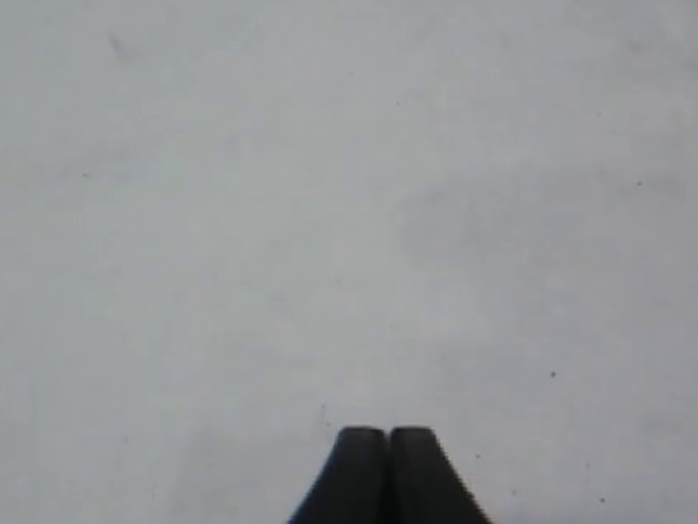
Query: Next: depth of the spot at (457, 69) minus depth of the spot at (30, 495). Tell me briefly.
Result: Around 4.9cm, I think.
Query: What is the depth value of the spot at (411, 495)? Tell me briefly.
Result: 9.2cm or so.
Query: Compute the depth of the spot at (341, 56) in camera coordinates. Answer in a sentence.
Result: It's 26.1cm away.
Query: The spot at (157, 103) and the spot at (141, 271): which one is nearer to the camera? Answer in a sentence.
Result: The spot at (141, 271) is in front.
